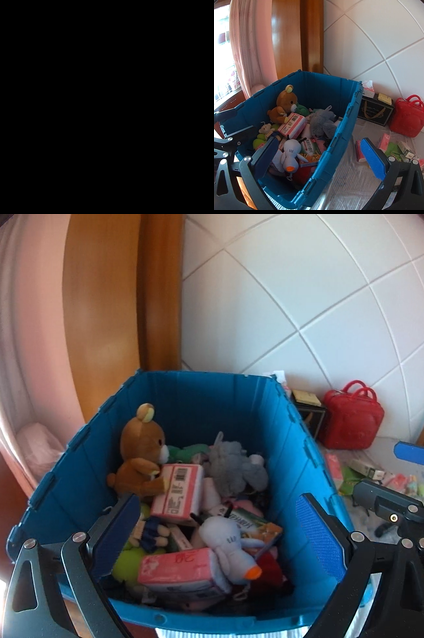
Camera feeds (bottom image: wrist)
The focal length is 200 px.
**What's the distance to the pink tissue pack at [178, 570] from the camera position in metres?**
0.209 m

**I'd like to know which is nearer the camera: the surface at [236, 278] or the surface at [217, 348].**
The surface at [236, 278]

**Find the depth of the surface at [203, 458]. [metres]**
0.503 m

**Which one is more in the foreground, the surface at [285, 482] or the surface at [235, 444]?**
The surface at [285, 482]

